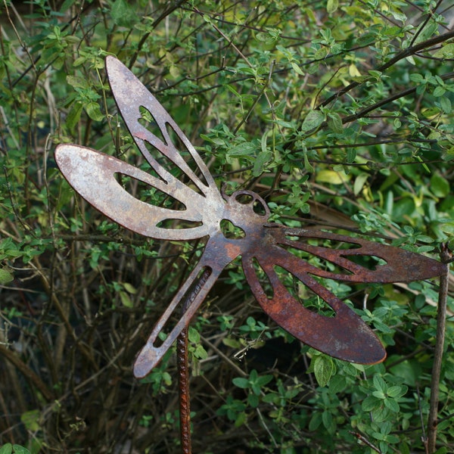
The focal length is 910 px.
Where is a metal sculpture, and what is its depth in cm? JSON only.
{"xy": [219, 247], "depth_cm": 85.4}
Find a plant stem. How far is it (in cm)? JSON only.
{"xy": [439, 353], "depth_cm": 98.5}
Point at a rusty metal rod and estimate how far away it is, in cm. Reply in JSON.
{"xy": [184, 391], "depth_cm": 86.9}
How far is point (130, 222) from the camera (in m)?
0.82
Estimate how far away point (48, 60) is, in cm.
113.6
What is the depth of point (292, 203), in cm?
107.4
